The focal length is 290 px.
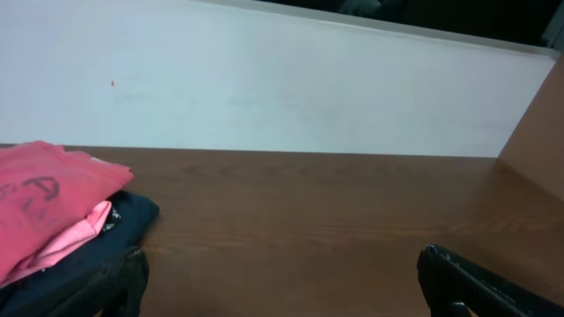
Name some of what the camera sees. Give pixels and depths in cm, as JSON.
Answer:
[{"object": "pale wall", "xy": [265, 80], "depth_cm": 72.1}]

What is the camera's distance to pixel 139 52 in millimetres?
629

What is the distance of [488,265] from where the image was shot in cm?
57.0

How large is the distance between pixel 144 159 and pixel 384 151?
2.304 feet

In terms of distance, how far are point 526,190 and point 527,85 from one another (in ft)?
1.104

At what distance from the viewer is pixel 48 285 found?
0.339 metres

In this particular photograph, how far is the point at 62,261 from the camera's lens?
1.190ft

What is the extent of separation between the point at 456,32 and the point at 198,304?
97.4 cm

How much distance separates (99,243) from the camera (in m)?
0.396

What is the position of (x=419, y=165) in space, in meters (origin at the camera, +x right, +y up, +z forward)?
(0.424, -0.022, 0.897)

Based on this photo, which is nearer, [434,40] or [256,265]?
[256,265]

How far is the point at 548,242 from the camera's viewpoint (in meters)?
0.662

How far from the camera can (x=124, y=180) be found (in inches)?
17.17

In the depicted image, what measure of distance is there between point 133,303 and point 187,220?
49.5 centimetres

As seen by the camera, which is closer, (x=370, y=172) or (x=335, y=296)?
(x=335, y=296)

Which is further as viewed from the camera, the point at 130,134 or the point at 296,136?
the point at 296,136

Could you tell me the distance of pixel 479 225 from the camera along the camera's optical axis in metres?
0.677

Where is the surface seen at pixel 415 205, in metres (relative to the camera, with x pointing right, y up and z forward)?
(0.328, -0.117, 0.711)
